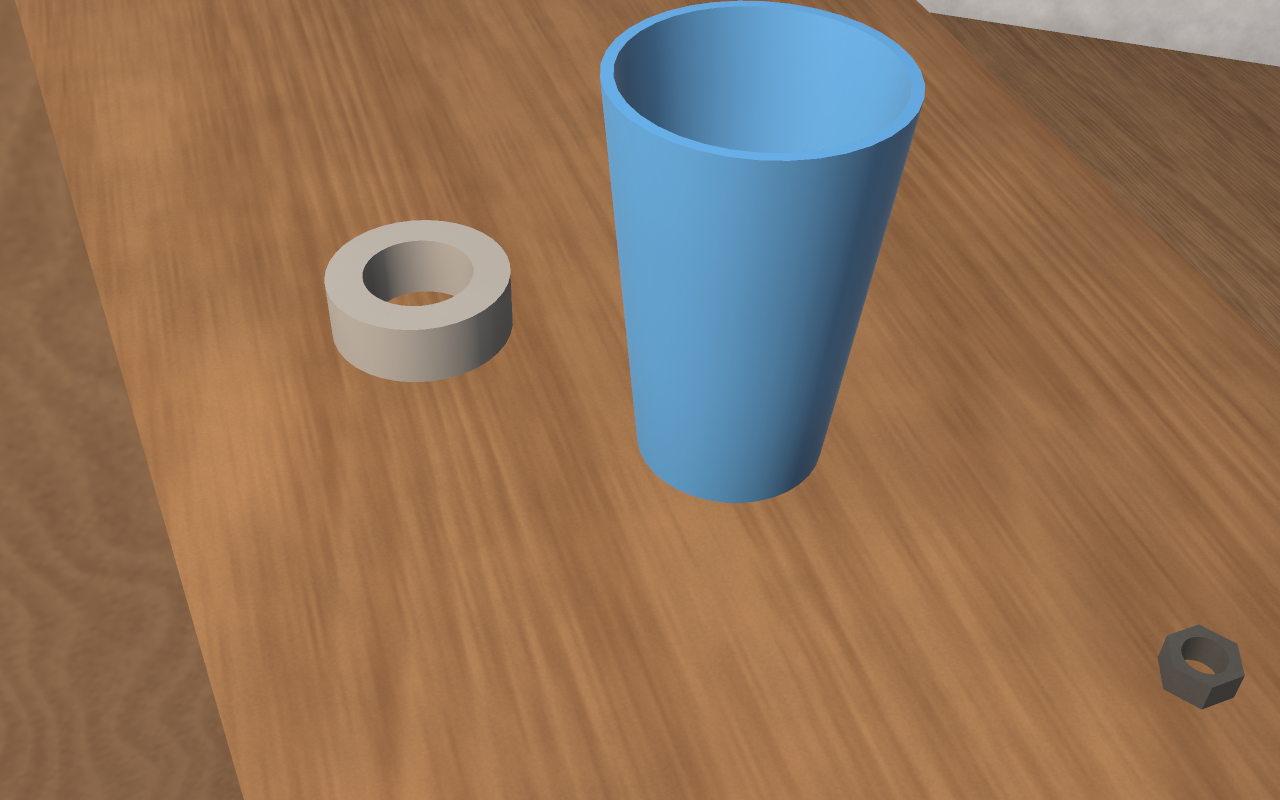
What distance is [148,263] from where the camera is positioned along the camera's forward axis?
44.3cm

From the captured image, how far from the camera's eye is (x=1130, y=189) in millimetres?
2080

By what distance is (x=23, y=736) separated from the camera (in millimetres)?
223

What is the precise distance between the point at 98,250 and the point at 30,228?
292 millimetres

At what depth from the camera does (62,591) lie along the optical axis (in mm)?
209

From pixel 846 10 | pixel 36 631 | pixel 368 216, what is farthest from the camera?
pixel 846 10

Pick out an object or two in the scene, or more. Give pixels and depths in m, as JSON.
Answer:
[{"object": "cup", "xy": [749, 227], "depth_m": 0.302}]

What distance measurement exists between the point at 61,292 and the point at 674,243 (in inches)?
6.19

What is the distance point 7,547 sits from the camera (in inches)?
7.86

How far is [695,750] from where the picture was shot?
31.3 cm

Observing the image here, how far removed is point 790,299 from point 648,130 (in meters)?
0.052

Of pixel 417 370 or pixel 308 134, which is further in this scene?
pixel 308 134

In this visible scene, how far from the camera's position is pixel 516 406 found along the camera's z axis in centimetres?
39.7

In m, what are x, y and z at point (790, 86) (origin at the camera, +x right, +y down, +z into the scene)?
(0.037, -0.078, 0.351)

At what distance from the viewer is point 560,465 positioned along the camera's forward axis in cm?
38.0

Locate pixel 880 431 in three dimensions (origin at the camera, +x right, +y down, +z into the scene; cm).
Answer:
(6.7, 0.9, 39.3)

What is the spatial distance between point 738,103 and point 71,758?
21.7 centimetres

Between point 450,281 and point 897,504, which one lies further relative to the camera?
point 450,281
